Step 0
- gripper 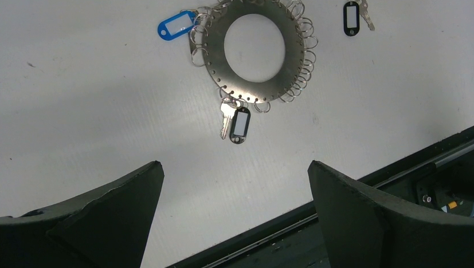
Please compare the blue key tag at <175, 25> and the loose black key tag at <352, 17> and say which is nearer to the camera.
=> the blue key tag
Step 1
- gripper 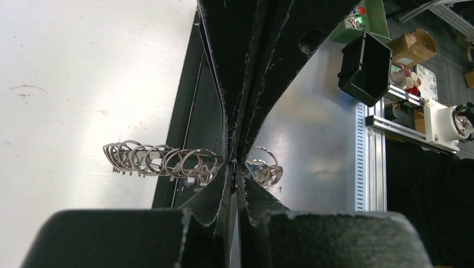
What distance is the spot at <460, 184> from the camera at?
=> 79.9 cm
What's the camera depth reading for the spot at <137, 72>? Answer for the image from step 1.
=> 47.2 cm
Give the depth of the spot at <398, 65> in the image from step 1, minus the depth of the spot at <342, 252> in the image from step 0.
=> 224.0 cm
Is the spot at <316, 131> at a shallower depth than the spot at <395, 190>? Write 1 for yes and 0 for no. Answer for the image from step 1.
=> 1
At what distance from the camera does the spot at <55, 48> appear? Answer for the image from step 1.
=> 42.2 cm
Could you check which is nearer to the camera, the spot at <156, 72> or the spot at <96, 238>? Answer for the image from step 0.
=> the spot at <96, 238>
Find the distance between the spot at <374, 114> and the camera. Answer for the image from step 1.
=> 74.5 cm
